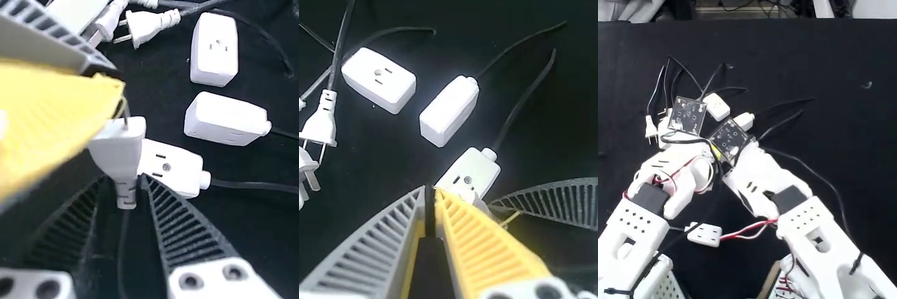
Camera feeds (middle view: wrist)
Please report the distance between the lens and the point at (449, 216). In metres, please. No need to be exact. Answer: Around 0.10 metres
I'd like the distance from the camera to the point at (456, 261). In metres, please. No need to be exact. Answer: Around 0.09 metres
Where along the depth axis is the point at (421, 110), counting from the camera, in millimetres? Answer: Around 240 millimetres
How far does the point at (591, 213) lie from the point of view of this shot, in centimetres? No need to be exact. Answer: Around 12 centimetres
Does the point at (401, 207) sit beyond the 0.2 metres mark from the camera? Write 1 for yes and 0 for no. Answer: 0
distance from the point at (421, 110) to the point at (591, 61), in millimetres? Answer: Around 162 millimetres
